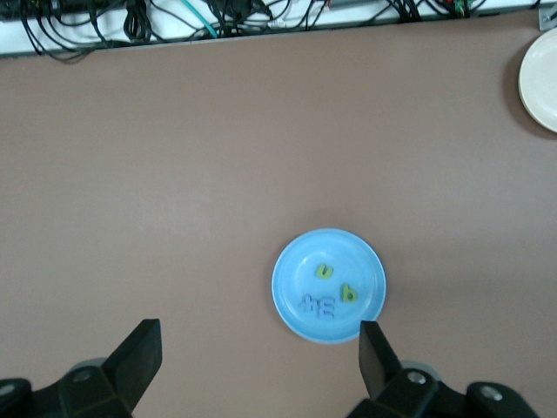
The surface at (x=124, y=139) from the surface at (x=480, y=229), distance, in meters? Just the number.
0.686
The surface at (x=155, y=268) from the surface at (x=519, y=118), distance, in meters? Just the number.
0.732
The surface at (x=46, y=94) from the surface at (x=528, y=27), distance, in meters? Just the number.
0.927
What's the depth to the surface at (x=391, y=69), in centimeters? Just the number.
63.2
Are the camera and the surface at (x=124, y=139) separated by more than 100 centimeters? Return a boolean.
false
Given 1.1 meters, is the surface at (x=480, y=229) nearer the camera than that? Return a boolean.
true
